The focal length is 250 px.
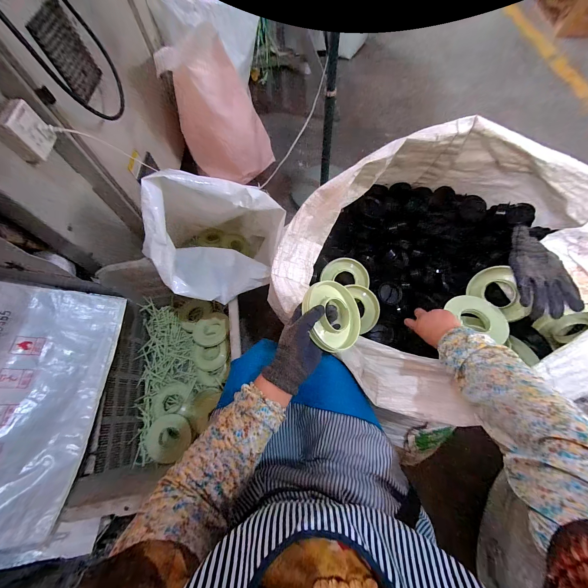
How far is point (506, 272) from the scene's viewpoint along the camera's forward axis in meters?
0.595

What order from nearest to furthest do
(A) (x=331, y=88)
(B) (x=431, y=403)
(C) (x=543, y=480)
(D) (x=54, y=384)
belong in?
(C) (x=543, y=480) < (B) (x=431, y=403) < (D) (x=54, y=384) < (A) (x=331, y=88)

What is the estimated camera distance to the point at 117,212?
873 mm

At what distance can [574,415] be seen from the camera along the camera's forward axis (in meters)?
0.276

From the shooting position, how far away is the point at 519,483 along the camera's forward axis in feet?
0.897

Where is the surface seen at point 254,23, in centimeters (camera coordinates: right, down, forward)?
(-16.3, -111.3, 104.7)

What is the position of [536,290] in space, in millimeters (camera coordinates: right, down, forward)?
(517, -7, 544)

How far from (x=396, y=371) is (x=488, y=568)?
0.482 meters

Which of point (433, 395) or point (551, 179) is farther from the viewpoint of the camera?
point (551, 179)

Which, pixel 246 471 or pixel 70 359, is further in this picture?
pixel 70 359

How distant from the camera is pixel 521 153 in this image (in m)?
0.514

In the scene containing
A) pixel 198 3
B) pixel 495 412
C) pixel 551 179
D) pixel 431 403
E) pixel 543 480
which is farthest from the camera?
pixel 198 3

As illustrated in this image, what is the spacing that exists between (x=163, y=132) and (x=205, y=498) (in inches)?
49.89

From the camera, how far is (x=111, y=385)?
780 mm

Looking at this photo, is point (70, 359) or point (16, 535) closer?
point (16, 535)

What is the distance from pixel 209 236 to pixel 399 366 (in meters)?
0.857

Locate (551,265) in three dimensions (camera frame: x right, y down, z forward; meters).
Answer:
(0.554, -0.060, 0.549)

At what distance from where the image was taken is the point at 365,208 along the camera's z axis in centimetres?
71.7

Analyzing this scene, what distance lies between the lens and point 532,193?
65.4cm

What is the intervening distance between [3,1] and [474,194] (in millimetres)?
1095

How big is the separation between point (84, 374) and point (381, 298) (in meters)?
0.844

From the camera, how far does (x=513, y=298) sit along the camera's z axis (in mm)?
578

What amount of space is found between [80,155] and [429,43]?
2416 millimetres
